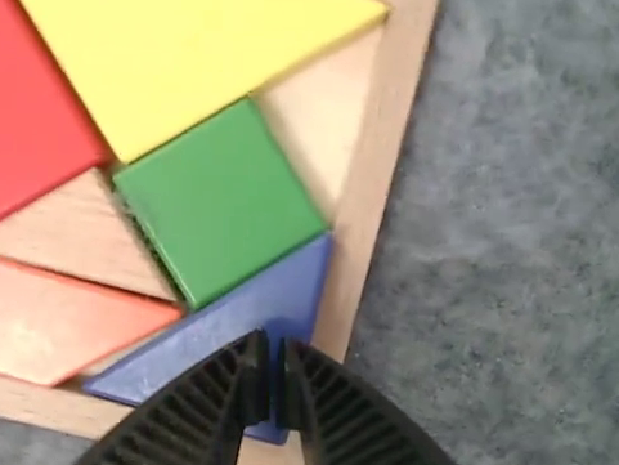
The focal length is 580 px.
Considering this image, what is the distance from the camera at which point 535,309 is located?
0.14 m

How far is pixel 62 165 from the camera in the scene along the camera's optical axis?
12.5cm

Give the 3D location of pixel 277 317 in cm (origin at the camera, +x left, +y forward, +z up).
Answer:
(0.7, 12.9, -1.9)

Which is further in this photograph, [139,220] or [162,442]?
[139,220]

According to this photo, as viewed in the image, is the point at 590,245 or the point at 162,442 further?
the point at 590,245

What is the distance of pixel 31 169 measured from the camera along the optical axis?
0.12 m

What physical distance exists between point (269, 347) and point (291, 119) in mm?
52

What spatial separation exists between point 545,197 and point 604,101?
0.086 ft

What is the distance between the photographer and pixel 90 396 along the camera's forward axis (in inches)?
5.15

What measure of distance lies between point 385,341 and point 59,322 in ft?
0.25

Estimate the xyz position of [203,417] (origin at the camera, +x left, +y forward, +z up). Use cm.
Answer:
(1.8, 9.7, -3.1)

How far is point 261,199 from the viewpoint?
0.424ft

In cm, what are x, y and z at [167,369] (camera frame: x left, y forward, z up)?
(3.2, 12.9, -3.1)

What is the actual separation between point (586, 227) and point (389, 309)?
0.05m

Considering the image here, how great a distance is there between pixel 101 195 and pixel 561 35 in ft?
0.37

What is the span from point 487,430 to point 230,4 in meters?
0.12

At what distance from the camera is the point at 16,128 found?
0.411 ft

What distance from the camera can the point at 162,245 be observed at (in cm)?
12.9

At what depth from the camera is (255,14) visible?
0.13 metres

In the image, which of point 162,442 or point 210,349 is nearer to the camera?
point 162,442

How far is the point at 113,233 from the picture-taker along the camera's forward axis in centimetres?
12.8
